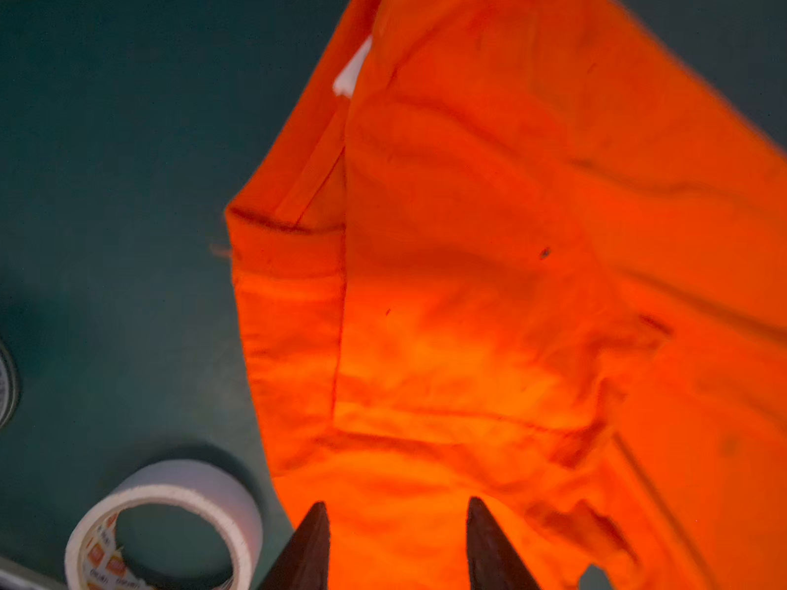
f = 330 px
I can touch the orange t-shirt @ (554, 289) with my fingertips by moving 0.090 m right, 0.010 m up and 0.105 m forward.
